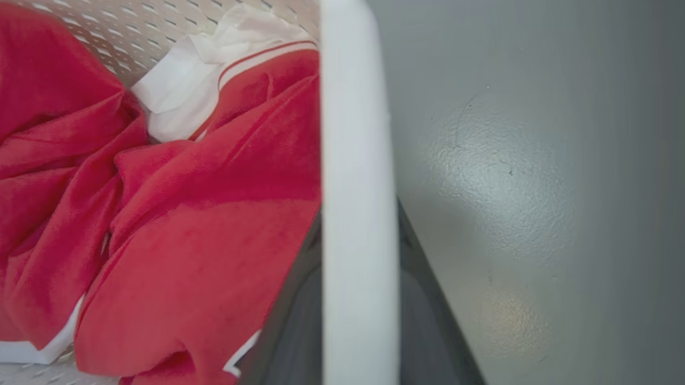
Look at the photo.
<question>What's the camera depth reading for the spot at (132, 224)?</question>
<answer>17.7 cm from the camera.</answer>
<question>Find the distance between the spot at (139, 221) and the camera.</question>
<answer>That's 17.5 cm.</answer>
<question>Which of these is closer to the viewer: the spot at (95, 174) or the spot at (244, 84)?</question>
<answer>The spot at (244, 84), it seems.</answer>
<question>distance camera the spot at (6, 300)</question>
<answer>17.7 cm.</answer>
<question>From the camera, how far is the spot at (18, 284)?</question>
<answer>I'd estimate 17.5 cm.</answer>
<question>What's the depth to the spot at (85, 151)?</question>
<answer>The camera is 18.5 cm from the spot at (85, 151).</answer>
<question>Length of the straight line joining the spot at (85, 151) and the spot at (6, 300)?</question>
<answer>8.3 cm or so.</answer>
